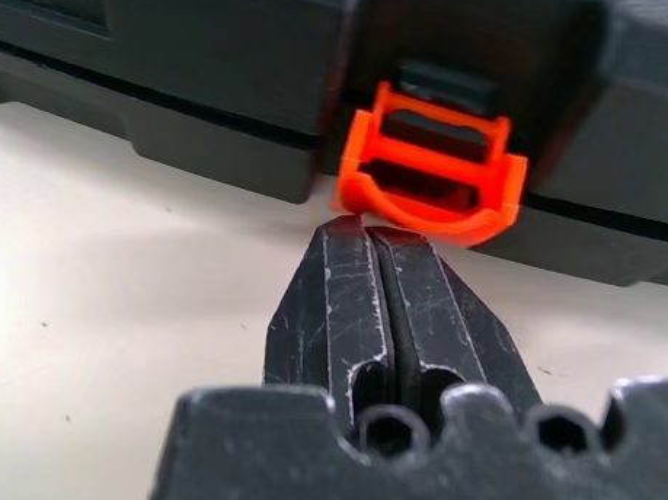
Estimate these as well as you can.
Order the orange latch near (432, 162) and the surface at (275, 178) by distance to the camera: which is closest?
the orange latch near (432, 162)

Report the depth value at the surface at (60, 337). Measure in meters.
0.107 m

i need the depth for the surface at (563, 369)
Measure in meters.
0.115 m

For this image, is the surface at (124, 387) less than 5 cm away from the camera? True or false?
false

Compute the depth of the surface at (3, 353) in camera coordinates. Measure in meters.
0.104 m

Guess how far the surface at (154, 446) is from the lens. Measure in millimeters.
102 mm

